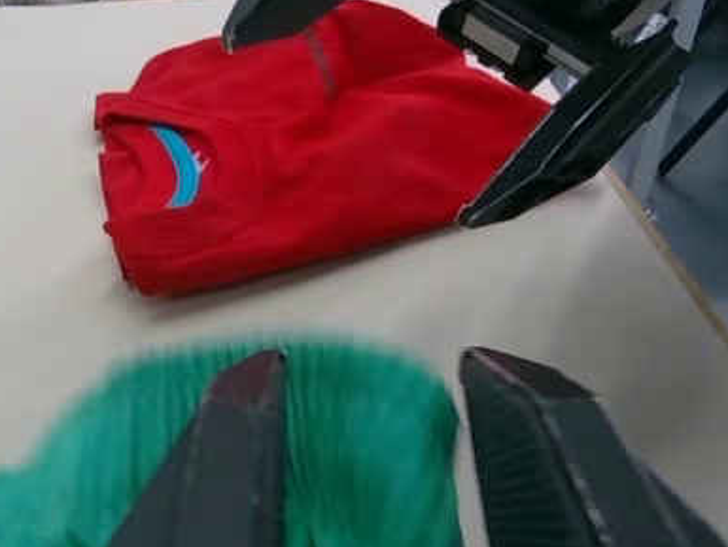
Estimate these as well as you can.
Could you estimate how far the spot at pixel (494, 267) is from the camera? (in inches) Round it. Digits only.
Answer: 12
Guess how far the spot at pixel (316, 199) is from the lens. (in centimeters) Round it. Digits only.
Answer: 32
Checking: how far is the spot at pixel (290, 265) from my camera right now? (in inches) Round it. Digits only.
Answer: 12
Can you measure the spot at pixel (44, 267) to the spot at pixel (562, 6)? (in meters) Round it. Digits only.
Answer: 0.22
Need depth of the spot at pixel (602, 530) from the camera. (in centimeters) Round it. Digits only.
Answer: 6
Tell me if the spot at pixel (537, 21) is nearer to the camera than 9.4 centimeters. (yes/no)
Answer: No
